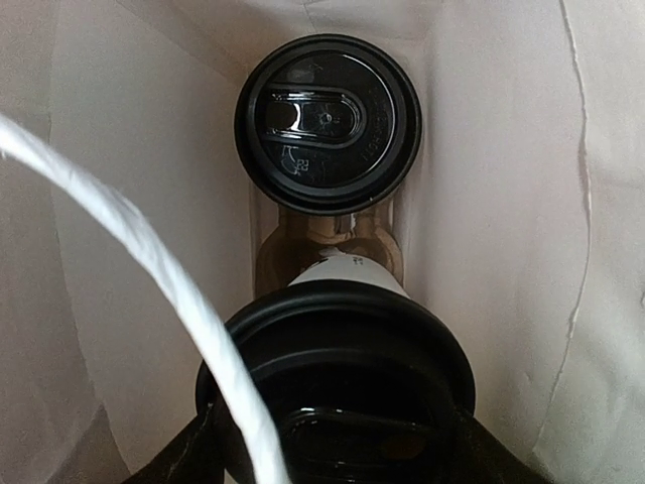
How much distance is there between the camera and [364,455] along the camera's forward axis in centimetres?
8.0

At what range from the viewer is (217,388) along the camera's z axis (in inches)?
3.47

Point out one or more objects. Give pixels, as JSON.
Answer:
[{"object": "paper bag", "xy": [524, 202]}, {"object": "brown cup tray", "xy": [328, 234]}, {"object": "black lid", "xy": [328, 121]}]

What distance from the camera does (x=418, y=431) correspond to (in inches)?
3.00

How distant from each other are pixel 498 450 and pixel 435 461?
0.023m

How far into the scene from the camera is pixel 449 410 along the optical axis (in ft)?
0.251

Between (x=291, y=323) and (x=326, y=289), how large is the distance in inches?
0.47

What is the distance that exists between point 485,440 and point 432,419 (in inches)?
0.58

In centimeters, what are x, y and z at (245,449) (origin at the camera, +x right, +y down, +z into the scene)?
(-2.2, 5.4, 7.9)

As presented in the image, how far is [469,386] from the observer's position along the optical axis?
9.1 cm

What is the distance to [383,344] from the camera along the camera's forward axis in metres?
0.078

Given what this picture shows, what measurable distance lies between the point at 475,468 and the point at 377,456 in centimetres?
2.8

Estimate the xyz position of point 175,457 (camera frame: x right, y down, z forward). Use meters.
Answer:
(-0.036, 0.048, 0.064)

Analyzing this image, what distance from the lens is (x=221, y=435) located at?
0.270 feet

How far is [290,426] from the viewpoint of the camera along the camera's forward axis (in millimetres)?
77
